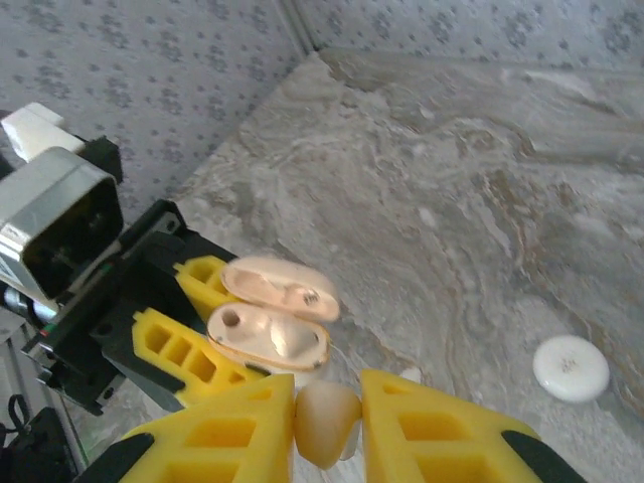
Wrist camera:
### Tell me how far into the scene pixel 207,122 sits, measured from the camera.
Measured from the camera, pixel 207,122 is 729 millimeters away.

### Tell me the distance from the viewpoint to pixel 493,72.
Pixel 493,72 appears at a camera distance of 530 millimeters.

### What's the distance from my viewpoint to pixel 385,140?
Pixel 385,140 lies at roughly 542 millimeters from the camera.

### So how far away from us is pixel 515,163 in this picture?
Measured from the camera, pixel 515,163 is 434 millimeters away.

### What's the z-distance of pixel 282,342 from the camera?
The camera's distance to pixel 282,342 comes out to 144 millimeters.

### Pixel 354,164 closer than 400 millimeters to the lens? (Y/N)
N

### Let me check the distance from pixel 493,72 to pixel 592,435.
A string stretched from pixel 493,72 to pixel 592,435 would measure 447 millimeters.

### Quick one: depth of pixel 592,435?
From where the picture was taken, pixel 592,435 is about 279 millimeters away.

